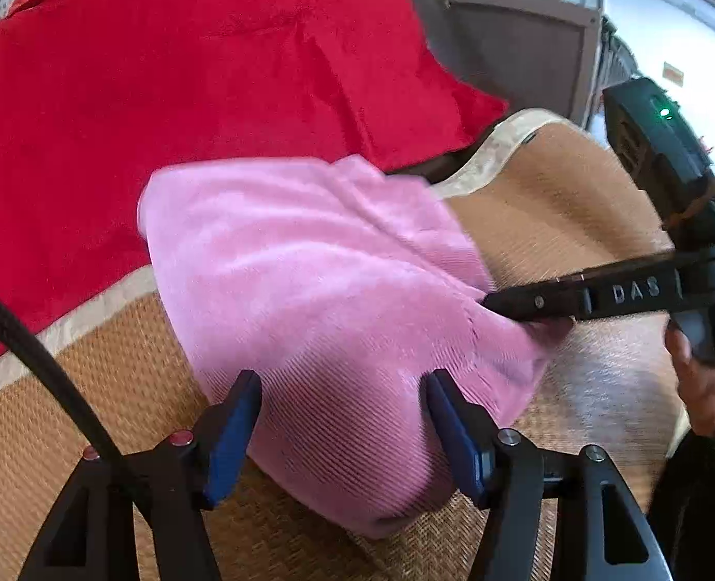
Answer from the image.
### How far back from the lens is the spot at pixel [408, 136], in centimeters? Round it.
45 cm

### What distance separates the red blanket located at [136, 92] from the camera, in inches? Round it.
9 in

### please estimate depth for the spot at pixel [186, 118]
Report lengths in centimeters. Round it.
27 cm

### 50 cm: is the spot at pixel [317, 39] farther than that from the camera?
nope

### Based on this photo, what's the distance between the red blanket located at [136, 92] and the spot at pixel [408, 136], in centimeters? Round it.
39 cm

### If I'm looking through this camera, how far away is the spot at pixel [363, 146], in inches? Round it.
16 in

